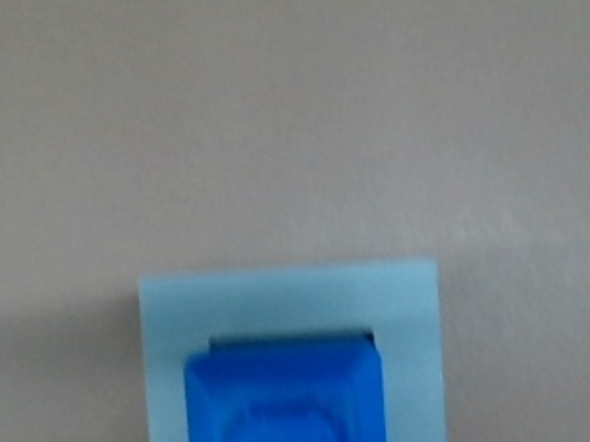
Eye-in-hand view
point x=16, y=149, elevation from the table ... 0.0 centimetres
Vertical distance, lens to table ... 30.3 centimetres
